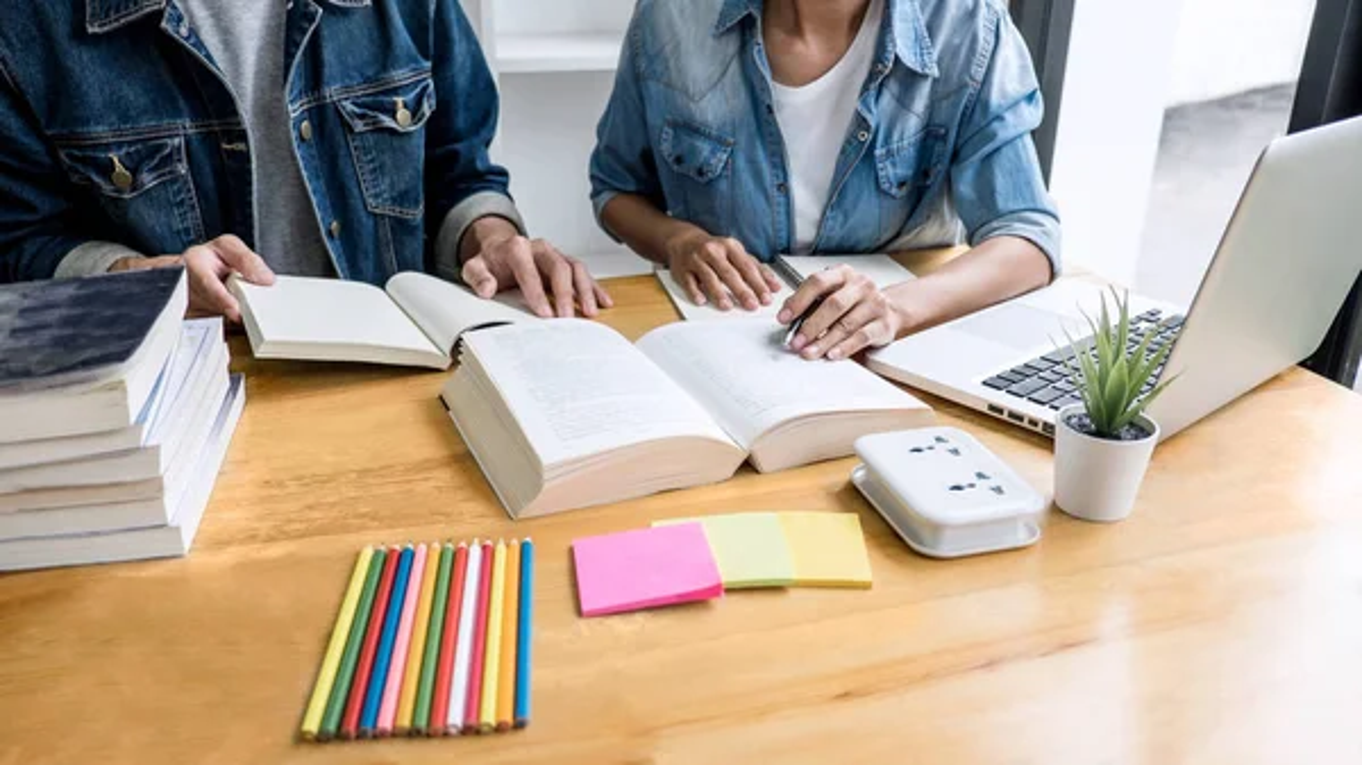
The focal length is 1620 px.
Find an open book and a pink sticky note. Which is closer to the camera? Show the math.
Open book: pixel (652, 409), depth ≈ 129.2 cm
Pink sticky note: pixel (645, 568), depth ≈ 116.3 cm
Depths: 116.3 < 129.2
Answer: pink sticky note
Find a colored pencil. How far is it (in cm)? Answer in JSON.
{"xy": [432, 643], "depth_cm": 107.1}
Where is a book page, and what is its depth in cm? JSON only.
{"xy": [761, 375], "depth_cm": 137.9}
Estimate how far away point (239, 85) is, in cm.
172.4
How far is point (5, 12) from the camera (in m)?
1.574
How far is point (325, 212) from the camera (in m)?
1.803
